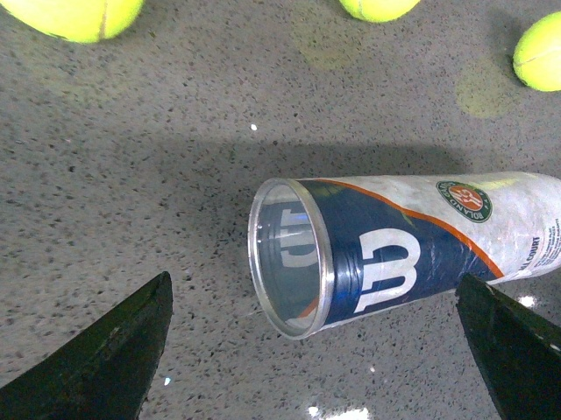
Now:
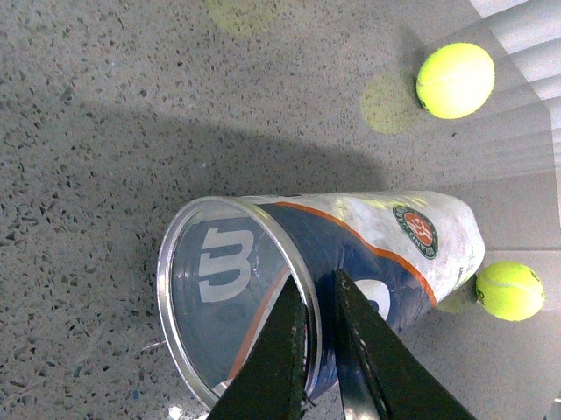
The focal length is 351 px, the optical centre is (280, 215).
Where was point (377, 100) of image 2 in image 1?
[469, 93]
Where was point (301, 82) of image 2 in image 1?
[391, 100]
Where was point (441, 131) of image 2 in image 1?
[553, 103]
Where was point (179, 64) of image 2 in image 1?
[295, 114]
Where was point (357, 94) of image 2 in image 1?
[447, 94]
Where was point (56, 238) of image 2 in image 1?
[238, 251]
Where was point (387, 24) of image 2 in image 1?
[471, 16]
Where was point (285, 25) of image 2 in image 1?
[370, 56]
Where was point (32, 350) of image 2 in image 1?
[235, 322]
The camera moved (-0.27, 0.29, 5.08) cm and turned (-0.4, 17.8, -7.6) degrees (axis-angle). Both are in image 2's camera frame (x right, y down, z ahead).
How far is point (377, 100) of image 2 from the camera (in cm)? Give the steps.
In image 1: (469, 93)
Lens distortion: small
Without the rotation = (469, 93) rotated by (0.4, -17.8, 7.6) degrees = (358, 120)
Parallax in y = 120 − 100 = 20 px
Pixels from centre = 120 − 215 = -95 px
Depth = (focal length × move down − pixels from centre × move ahead) / parallax = (351 × 0.29 − (-95) × 5.08) / 20 = (101.79 − (-482.6)) / 20 = 584.39 / 20 = 29.2 cm
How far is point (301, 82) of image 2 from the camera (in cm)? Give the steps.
In image 1: (391, 100)
Lens distortion: small
Without the rotation = (391, 100) rotated by (0.4, -17.8, 7.6) degrees = (292, 111)
Parallax in y = 111 − 82 = 29 px
Pixels from centre = 111 − 215 = -104 px
Depth = (focal length × move down − pixels from centre × move ahead) / parallax = (351 × 0.29 − (-104) × 5.08) / 29 = (101.79 − (-528.32)) / 29 = 630.11 / 29 = 21.7 cm
